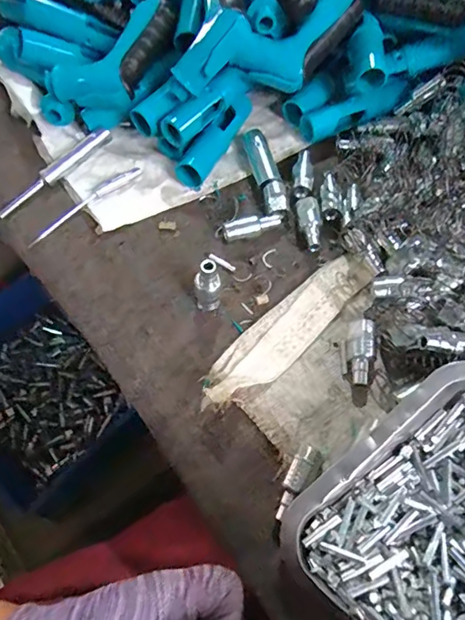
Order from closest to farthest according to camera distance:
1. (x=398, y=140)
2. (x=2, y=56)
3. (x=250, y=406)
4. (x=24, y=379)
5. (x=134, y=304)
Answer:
(x=250, y=406) → (x=134, y=304) → (x=398, y=140) → (x=2, y=56) → (x=24, y=379)

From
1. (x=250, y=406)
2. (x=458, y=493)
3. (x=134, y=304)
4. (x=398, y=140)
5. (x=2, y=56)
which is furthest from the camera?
(x=2, y=56)

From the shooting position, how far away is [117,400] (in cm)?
94.9

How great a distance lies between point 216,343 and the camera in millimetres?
373

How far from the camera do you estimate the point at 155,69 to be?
460mm

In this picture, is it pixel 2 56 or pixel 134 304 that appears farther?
pixel 2 56

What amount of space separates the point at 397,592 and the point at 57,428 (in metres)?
0.788

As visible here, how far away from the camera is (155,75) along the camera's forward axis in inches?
18.19

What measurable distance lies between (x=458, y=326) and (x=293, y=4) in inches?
12.48

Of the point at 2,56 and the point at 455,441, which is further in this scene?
the point at 2,56

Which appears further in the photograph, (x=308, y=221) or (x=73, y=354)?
(x=73, y=354)

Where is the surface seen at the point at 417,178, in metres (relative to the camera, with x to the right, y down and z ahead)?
(0.167, -0.118, 0.410)

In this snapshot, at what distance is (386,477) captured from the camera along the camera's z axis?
0.298 metres

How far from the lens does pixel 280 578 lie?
298 millimetres

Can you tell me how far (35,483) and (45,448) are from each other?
0.068 metres

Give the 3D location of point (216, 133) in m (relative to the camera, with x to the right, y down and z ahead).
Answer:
(-0.016, -0.177, 0.459)

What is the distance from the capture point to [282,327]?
0.375m

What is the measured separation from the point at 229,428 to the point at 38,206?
0.951 ft

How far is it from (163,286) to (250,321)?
0.275ft

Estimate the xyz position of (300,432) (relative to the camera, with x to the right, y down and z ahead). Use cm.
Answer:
(5.0, 8.9, 33.2)

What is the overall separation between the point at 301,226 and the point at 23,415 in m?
0.760

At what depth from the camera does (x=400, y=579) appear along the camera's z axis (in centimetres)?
27.4

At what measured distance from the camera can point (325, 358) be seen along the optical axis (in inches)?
14.32
